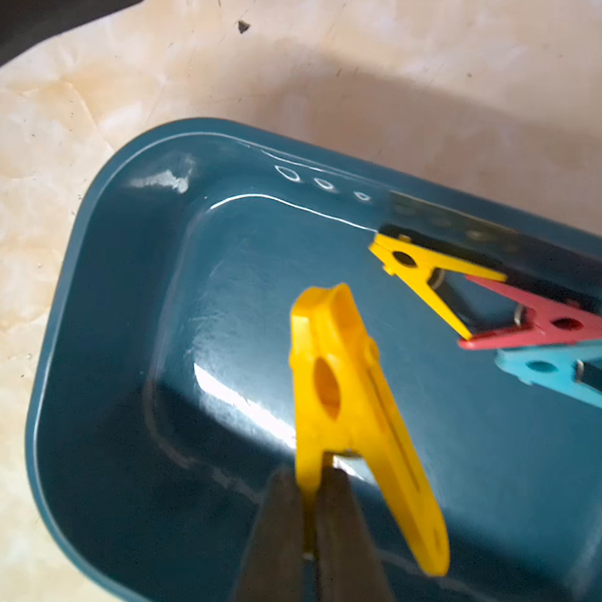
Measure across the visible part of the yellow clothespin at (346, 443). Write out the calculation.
Real size ≈ 2.2 cm
Endpoints: (295, 463), (403, 421)
Apparent size = √((403 - 295)² + (463 - 421)²) = 116 px
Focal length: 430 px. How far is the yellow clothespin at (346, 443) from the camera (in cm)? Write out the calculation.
Distance from the camera = focal length · real size / apparent size = 430 · 2.2 / 116 = 8.2 cm
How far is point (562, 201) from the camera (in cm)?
18.7
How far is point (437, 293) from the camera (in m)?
0.194
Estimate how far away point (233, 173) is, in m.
0.194
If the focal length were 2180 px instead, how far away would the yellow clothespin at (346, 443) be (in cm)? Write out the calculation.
Distance from the camera = focal length · real size / apparent size = 2180 · 2.2 / 116 = 41.3 cm
